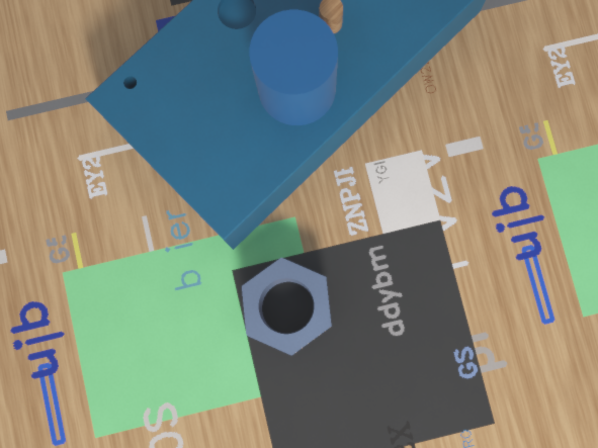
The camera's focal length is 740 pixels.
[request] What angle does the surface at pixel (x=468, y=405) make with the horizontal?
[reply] 0°
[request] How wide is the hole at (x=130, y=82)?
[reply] 0.2 inches
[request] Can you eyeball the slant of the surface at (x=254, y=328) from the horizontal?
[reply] 0°
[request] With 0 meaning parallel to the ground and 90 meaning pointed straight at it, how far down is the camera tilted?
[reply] 81°
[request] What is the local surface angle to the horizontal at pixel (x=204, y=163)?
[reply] 0°
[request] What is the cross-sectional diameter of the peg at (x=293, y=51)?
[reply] 1.1 inches
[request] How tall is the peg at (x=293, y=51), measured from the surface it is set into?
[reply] 1.4 inches
